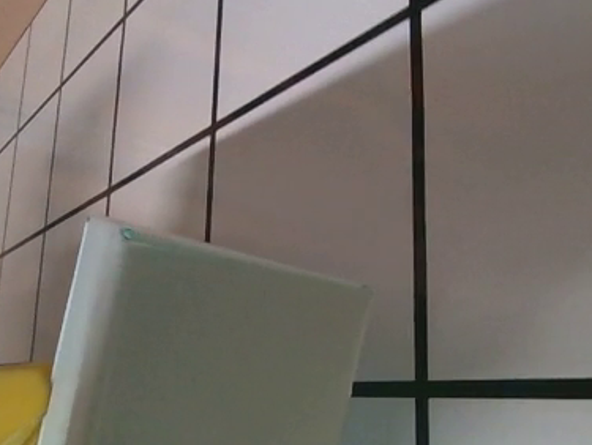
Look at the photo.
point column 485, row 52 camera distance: 15 cm
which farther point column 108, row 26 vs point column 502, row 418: point column 108, row 26
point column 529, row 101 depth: 14 cm
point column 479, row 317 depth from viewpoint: 14 cm
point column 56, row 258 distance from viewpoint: 37 cm
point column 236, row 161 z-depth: 23 cm
